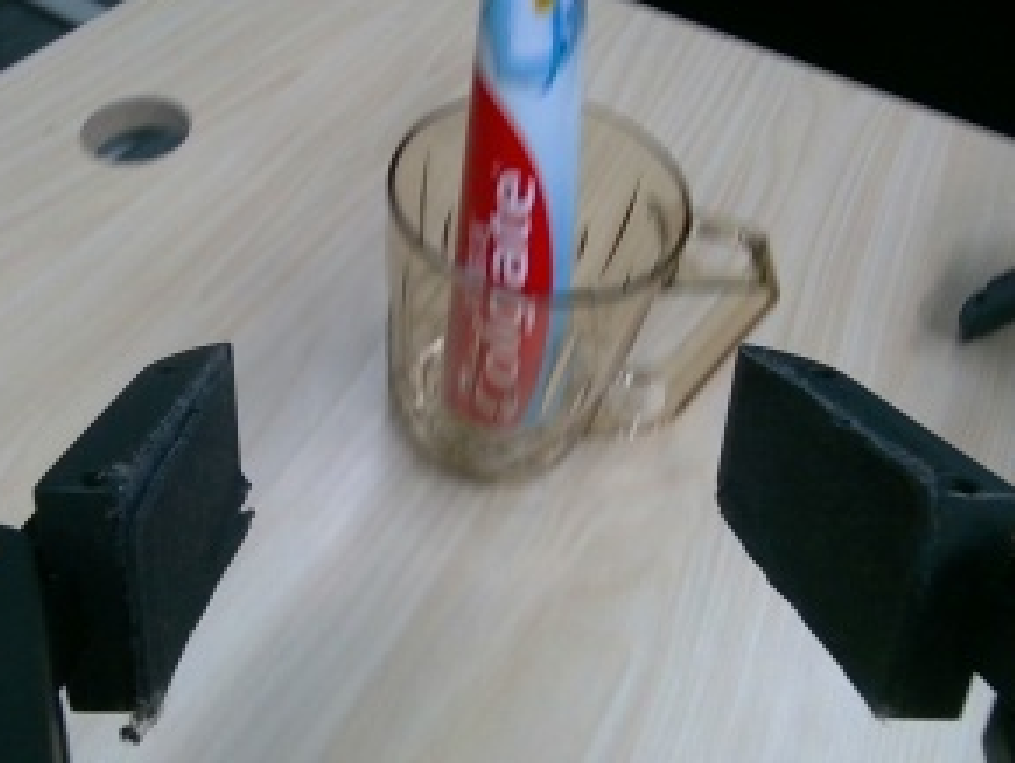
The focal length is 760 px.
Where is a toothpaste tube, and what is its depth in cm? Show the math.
Position in the image: (516, 218)
Edges: (467, 168), (575, 178)
Size in the image = sqrt((575 - 467)**2 + (178 - 168)**2) = 108 px
Physical size ~ 2.6 cm
Distance = focal length * physical size / size in the image = 760 * 2.6 / 108 = 18.3 cm
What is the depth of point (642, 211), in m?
0.21
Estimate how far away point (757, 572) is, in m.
0.24
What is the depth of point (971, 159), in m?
0.37
